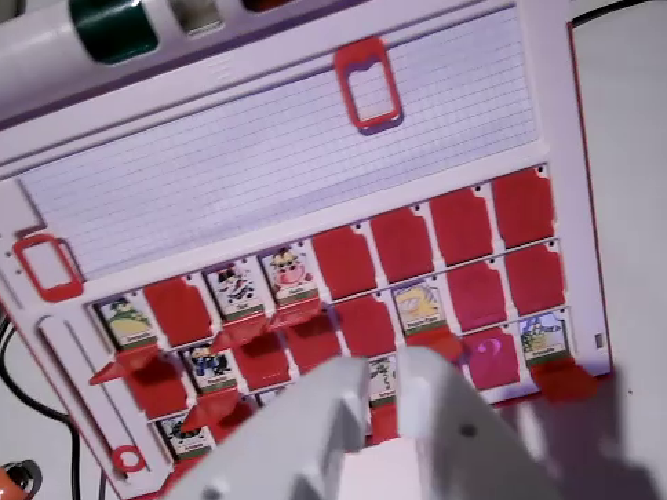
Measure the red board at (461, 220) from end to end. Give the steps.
Real span: about 3.5 cm
Endpoints: (454, 192), (471, 259)
Span in the image = sqrt((471 - 454)^2 + (259 - 192)^2) = 69 px
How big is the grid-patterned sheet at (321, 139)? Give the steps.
Real span: about 23.9 cm
Endpoints: (51, 230), (523, 73)
Span in the image = sqrt((523 - 51)^2 + (230 - 73)^2) = 497 px
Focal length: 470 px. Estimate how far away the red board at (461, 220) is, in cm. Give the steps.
Distance from the camera = focal length * real span / span in the image = 470 * 3.5 / 69 = 23.8 cm
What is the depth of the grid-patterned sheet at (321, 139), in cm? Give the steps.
Distance from the camera = focal length * real span / span in the image = 470 * 23.9 / 497 = 22.6 cm
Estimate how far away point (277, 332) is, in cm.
26.2
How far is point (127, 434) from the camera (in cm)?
28.4
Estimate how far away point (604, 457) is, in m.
0.269
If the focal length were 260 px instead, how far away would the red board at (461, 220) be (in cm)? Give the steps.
Distance from the camera = focal length * real span / span in the image = 260 * 3.5 / 69 = 13.2 cm
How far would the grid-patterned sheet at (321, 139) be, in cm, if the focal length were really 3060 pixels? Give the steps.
Distance from the camera = focal length * real span / span in the image = 3060 * 23.9 / 497 = 147.2 cm
